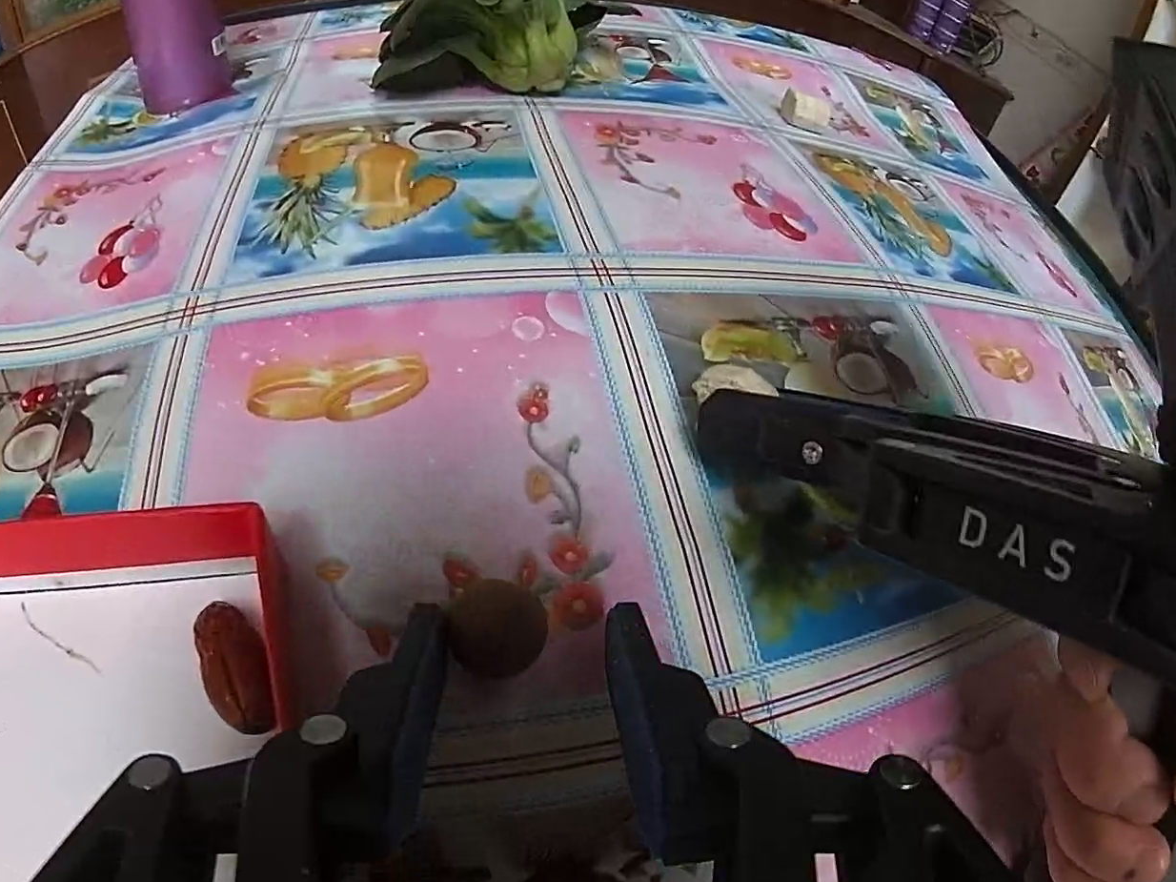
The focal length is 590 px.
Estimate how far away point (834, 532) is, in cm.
15.4
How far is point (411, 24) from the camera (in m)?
0.218
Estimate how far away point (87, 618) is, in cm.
11.5
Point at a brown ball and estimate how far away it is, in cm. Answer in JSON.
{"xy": [498, 623], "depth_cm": 12.1}
